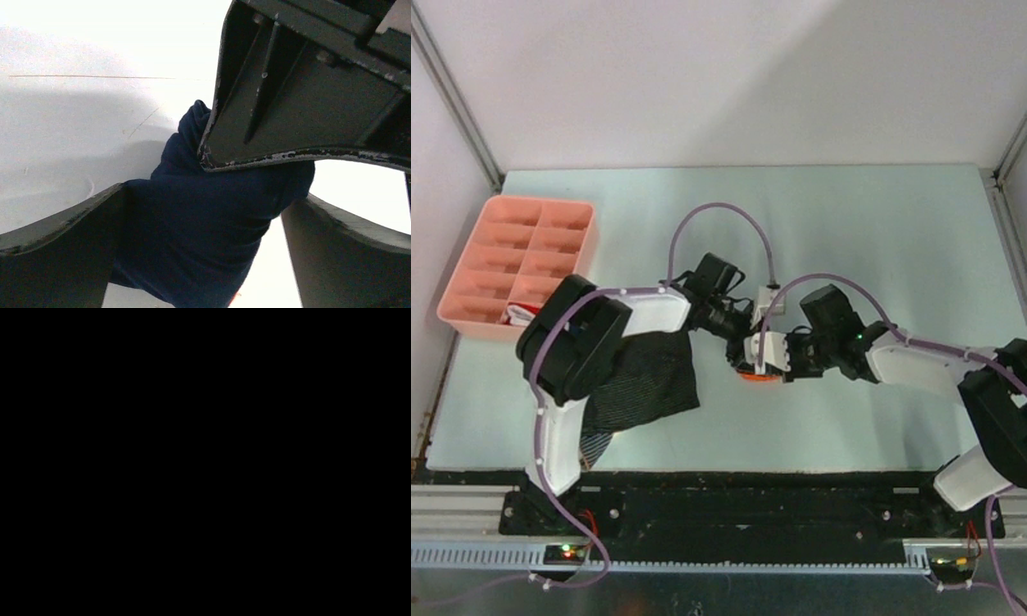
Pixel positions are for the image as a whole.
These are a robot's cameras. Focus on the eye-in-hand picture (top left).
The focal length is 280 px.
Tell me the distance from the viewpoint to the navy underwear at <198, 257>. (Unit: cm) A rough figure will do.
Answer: 12 centimetres
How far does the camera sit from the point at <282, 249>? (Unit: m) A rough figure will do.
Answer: 0.18 metres
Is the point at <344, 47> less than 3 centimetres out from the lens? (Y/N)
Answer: N
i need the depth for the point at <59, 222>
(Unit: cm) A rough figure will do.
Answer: 9 centimetres
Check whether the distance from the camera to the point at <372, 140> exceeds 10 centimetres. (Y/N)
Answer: N
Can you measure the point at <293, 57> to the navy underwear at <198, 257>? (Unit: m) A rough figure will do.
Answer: 0.09 metres
